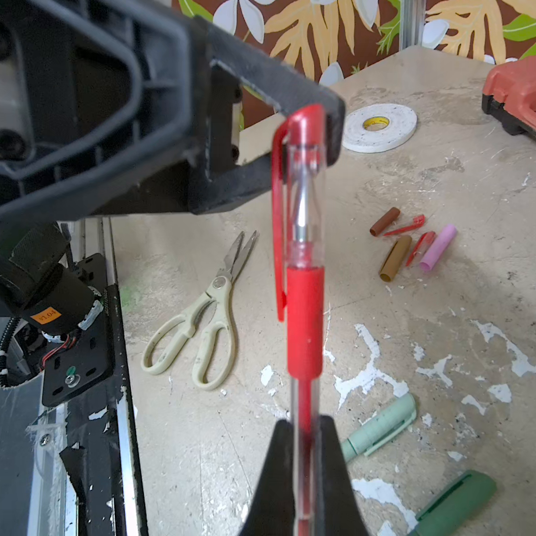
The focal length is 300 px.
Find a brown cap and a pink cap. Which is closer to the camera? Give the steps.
Brown cap: at (388, 218), depth ≈ 35.2 cm
Pink cap: at (450, 231), depth ≈ 31.3 cm
Depths: 31.3 < 35.2
Closer to the camera: pink cap
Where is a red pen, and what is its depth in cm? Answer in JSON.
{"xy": [302, 131], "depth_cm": 6.9}
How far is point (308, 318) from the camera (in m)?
0.08
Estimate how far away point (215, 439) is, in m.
0.26
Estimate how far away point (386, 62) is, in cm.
63.9
